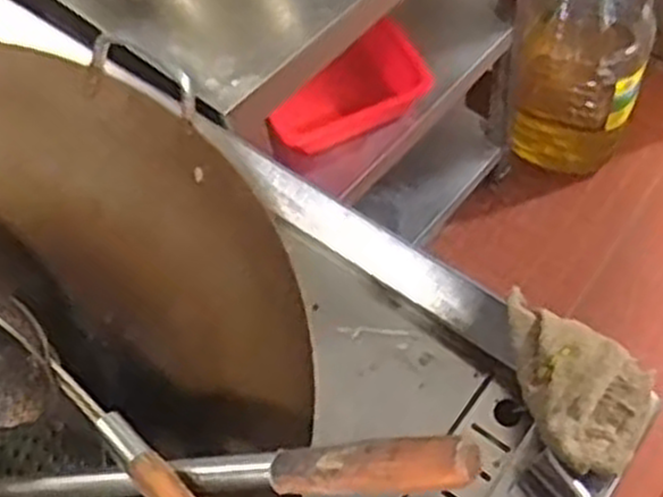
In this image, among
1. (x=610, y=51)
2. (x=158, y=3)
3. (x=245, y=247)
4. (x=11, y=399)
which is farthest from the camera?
(x=610, y=51)

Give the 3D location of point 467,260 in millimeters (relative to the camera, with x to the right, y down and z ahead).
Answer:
(292, 26, 1827)

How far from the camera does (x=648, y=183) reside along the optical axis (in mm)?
1758

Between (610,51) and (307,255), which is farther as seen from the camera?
(610,51)

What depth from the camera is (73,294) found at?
29.91 inches

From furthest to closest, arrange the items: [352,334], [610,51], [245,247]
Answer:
[610,51] → [352,334] → [245,247]

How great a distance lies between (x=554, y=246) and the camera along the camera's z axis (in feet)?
5.992

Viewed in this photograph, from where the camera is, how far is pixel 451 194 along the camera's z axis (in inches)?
62.34

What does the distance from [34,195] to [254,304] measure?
23.9 centimetres

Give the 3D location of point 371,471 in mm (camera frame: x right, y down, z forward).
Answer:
(23, 118, 463)

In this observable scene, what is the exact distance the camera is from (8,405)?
2.308ft

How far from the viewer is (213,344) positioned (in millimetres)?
666

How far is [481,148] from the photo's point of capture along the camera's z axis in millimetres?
1703

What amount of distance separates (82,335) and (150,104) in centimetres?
20.9

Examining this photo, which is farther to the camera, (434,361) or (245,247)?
(434,361)

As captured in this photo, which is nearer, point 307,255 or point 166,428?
point 166,428

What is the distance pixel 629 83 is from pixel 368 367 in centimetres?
99.2

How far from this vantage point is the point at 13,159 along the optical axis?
2.447 ft

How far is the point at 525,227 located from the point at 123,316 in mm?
1231

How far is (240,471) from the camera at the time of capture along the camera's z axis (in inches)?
20.61

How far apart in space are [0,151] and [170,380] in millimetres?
233

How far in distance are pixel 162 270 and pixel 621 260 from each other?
4.448 ft

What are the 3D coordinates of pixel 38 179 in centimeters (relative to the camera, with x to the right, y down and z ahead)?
(-23.3, -5.6, 74.9)
